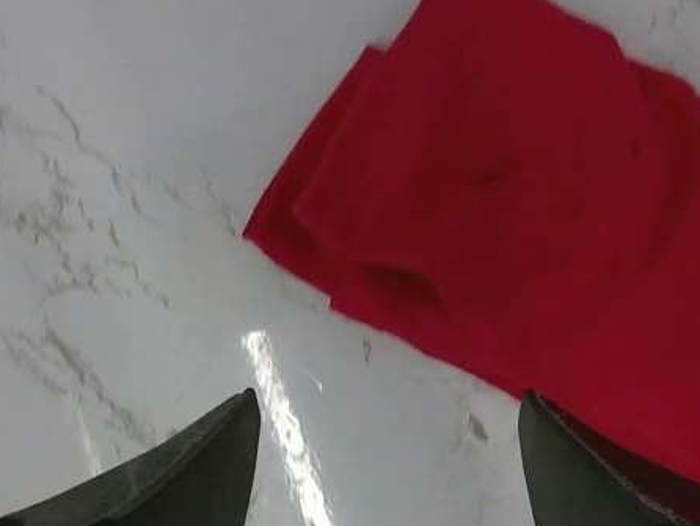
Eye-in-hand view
Input: The crimson cloth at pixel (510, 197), left of the hand or right of it?
Output: Pretty sure it's right.
Input: Depth estimate for the crimson cloth, please. Measure in inches. Roughly is fine.
Output: 8 in, roughly.
